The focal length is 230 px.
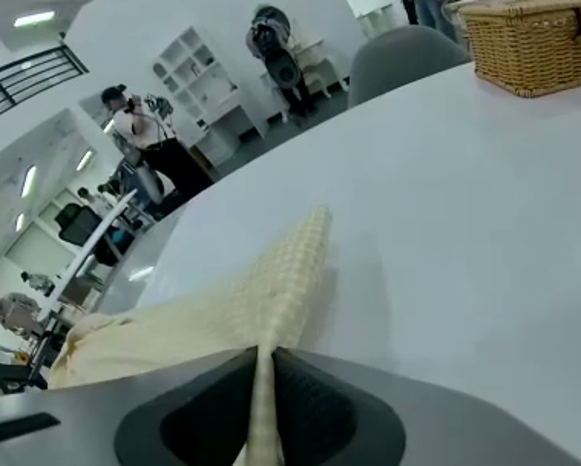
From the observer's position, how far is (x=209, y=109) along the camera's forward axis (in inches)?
129.54

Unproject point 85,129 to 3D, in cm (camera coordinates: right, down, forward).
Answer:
(-321.0, -167.5, 268.8)

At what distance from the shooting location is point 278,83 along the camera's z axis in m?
2.521

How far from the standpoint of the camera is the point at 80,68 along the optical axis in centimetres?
264.8

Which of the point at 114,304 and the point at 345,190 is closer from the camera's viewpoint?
the point at 345,190

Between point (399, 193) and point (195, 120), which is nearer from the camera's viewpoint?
point (399, 193)

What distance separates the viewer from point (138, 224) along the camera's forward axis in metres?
2.148

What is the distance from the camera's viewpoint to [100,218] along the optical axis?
2.143 metres

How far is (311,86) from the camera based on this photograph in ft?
9.498

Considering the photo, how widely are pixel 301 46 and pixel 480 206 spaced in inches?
142.36

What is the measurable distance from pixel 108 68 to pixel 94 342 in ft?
15.684

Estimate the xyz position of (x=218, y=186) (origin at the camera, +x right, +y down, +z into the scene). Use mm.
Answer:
(-154, -102, 478)

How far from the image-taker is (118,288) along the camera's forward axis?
1.407ft

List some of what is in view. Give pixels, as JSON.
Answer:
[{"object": "checked cloth", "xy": [223, 302]}]

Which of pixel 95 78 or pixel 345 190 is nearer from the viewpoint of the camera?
pixel 345 190

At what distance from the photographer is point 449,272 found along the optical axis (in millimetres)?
140

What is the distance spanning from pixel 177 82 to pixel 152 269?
12.528ft

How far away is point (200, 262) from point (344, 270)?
0.702 ft
